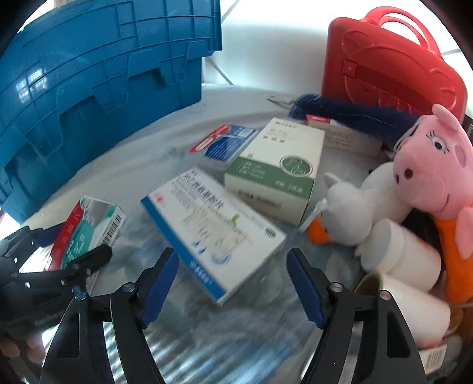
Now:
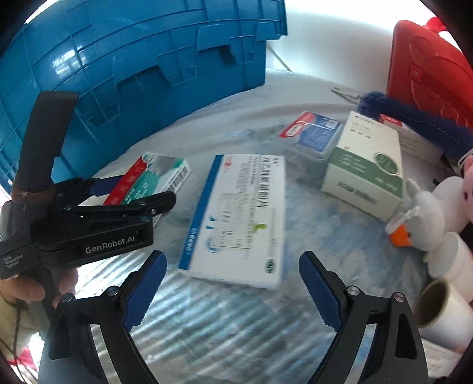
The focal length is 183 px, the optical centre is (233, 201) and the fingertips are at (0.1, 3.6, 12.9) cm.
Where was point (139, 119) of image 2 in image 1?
[82, 145]
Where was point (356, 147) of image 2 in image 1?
[261, 153]
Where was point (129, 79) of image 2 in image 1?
[70, 109]
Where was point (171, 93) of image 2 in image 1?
[108, 119]
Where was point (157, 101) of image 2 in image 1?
[96, 128]
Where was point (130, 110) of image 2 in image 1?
[74, 137]
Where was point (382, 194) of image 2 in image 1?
[283, 197]
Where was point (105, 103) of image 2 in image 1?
[51, 133]
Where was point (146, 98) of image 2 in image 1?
[86, 125]
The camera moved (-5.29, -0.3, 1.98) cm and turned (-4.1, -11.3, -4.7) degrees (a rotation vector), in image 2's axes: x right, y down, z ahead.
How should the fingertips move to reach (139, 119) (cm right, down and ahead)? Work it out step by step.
In image 1: (82, 145)
Lens distortion: too large to triangulate
Estimated depth ≈ 23.9 cm
Right of the camera ≈ -14.8 cm
Down from the camera ≈ -12.9 cm
From the fingertips = (right, down, depth) − fingertips = (-14.8, -12.9, 23.9) − (0.1, 3.6, 12.9) = (-14.9, -16.5, 11.0) cm
If I closed now, would that point be between the fingertips? no
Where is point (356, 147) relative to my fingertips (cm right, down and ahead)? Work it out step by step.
In image 1: (261, 153)
Lens distortion: too large to triangulate
Estimated depth ≈ 14.2 cm
Right of the camera ≈ 11.9 cm
Down from the camera ≈ -5.2 cm
From the fingertips = (right, down, depth) − fingertips = (11.9, -5.2, 14.2) − (0.1, 3.6, 12.9) = (11.8, -8.8, 1.3) cm
If I closed now, would that point be between the fingertips? no
